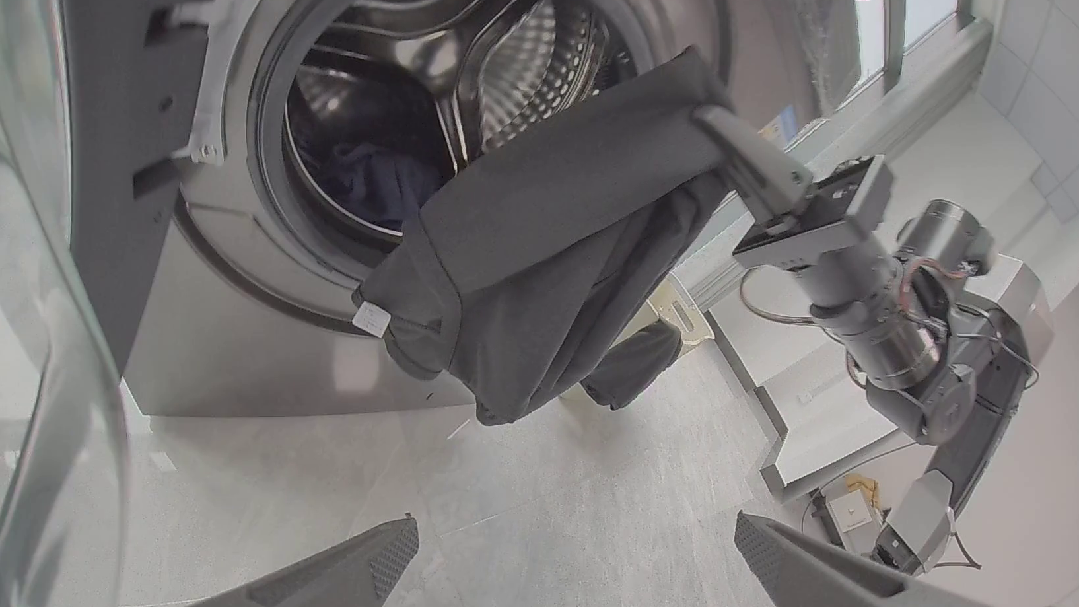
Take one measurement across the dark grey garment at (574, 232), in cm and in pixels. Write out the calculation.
True span ≈ 11.9 cm
Edge pixels: (485, 155), (648, 295)
Apparent span = √((648 − 485)² + (295 − 155)²) = 215 px
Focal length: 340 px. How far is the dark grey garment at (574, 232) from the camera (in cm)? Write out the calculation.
Distance = focal length × true span / apparent span = 340 × 11.9 / 215 = 18.8 cm
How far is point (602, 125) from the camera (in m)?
0.150
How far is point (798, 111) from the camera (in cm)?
29.1
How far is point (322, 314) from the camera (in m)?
0.299
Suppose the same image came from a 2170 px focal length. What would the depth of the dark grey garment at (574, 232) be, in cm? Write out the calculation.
Distance = focal length × true span / apparent span = 2170 × 11.9 / 215 = 120.1 cm
